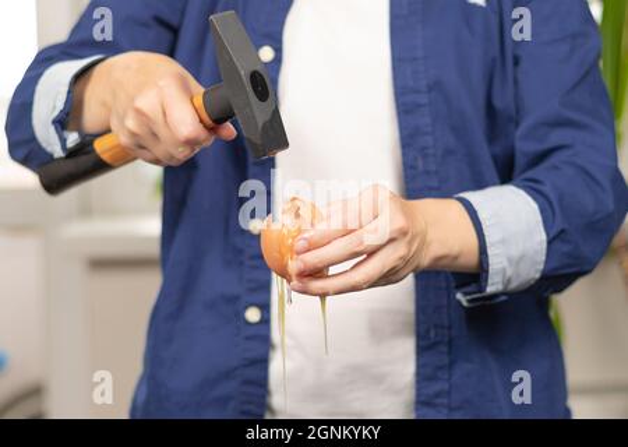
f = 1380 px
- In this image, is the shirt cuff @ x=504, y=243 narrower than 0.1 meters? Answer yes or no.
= yes
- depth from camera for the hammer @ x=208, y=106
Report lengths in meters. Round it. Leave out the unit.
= 1.3
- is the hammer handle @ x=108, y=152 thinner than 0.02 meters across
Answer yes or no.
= no
